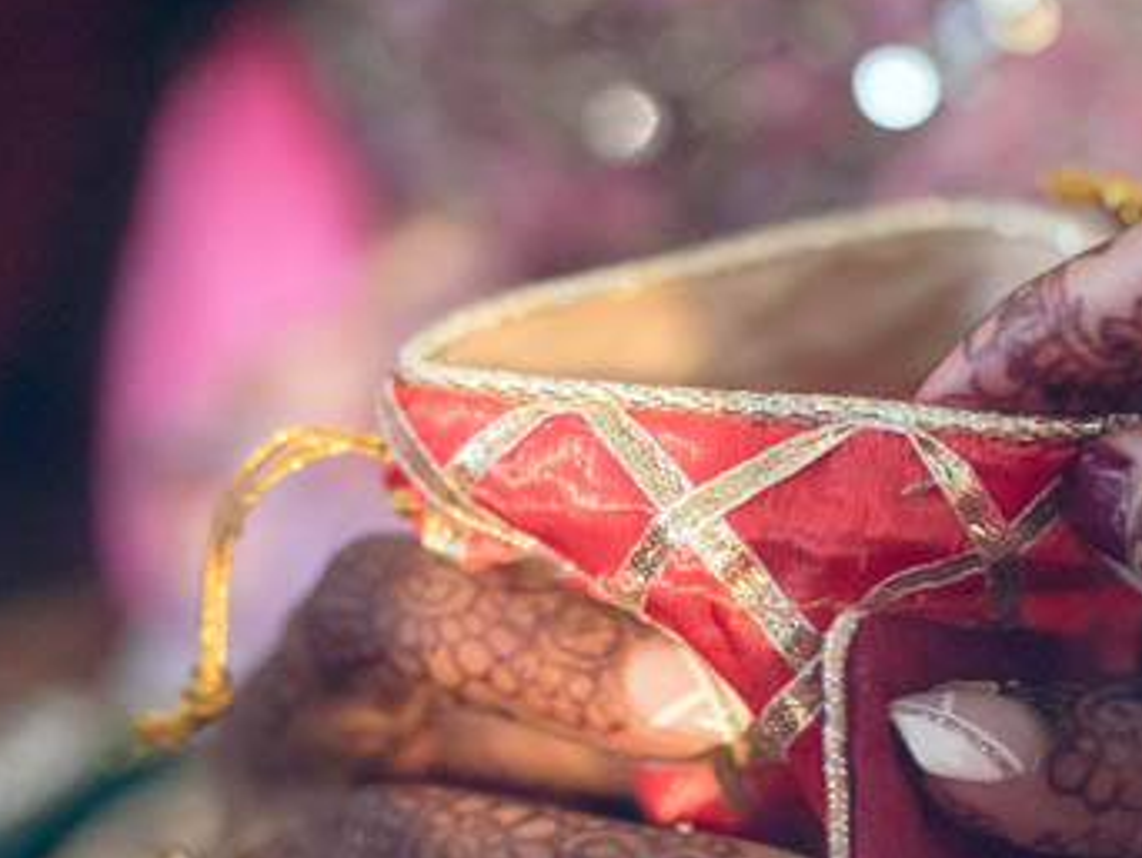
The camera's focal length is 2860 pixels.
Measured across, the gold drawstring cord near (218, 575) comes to 0.3 centimeters.
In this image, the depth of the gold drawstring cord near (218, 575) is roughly 41.8 centimeters.
